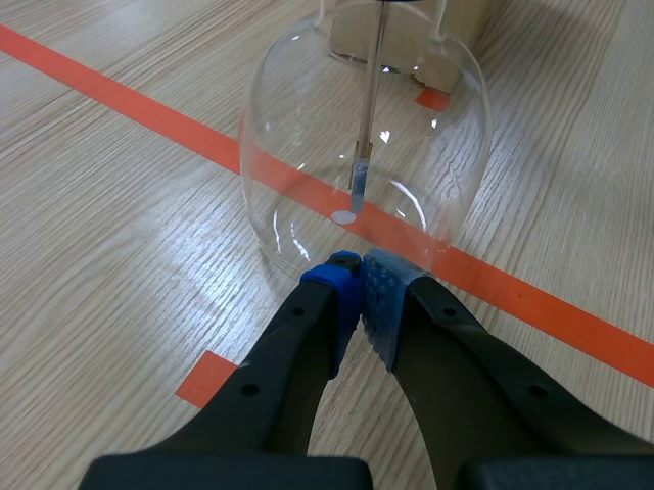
the depth at pixel (517, 68)? [centimeters]
Answer: 27.9
the depth at pixel (534, 148)? [centimeters]
Answer: 23.5
the depth at pixel (271, 94)? [centimeters]
Answer: 24.7
the depth at pixel (345, 150)? [centimeters]
Answer: 22.4
the depth at pixel (207, 336)? [centimeters]
Answer: 16.4
